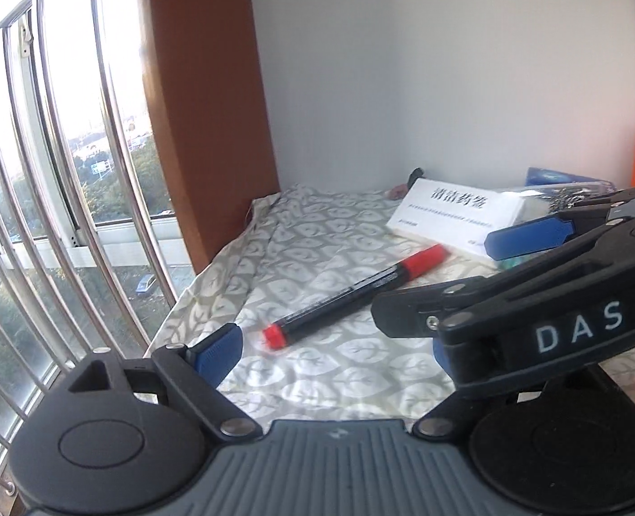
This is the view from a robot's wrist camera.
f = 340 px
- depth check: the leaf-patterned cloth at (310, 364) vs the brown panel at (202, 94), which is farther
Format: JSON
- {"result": "brown panel"}
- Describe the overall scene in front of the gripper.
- A black and red marker lies on a leaf-patterned cloth, with a white box and assorted small items behind it against a pale wall. On the left, a window with metal bars looks out over trees and a parked car. The gripper's dark jaws with blue pads frame the bottom and right of the view.
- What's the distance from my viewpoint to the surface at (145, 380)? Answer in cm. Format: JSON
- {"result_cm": 8.7}
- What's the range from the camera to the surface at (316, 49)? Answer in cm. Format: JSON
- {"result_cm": 35.6}
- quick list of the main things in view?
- marker, white box, patterned cloth, barred window, brown panel, gripper, another black tool marked DAS
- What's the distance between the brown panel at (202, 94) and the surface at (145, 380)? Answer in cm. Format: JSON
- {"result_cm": 27.5}
